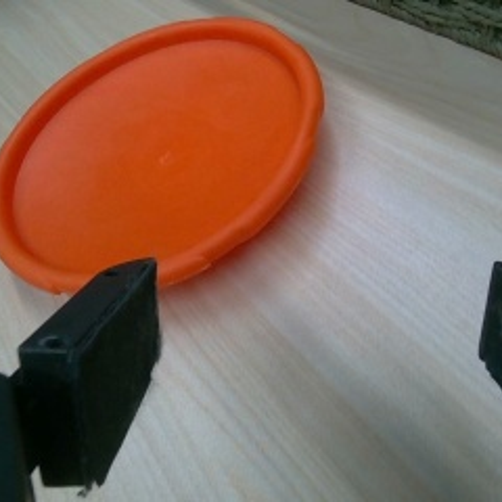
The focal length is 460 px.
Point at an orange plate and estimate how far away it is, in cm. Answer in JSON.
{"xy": [151, 164], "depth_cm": 20.2}
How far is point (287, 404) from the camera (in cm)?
14.0
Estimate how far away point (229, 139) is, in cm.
19.6
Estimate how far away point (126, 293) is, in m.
0.080
